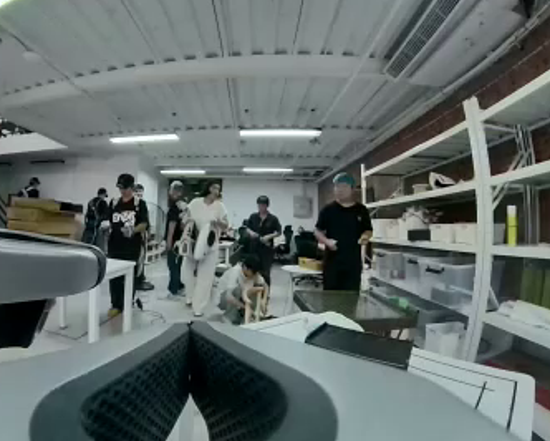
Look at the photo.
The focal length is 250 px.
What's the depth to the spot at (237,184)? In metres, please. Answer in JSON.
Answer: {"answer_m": 5.940}
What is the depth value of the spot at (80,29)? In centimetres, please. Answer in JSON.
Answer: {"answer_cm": 145.3}
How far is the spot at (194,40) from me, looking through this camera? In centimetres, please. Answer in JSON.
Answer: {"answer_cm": 202.5}
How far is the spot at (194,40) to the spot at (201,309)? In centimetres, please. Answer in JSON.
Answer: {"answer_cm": 312.6}
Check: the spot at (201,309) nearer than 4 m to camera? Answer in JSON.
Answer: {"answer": true}
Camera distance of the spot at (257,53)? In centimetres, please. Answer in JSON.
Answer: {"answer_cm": 238.0}
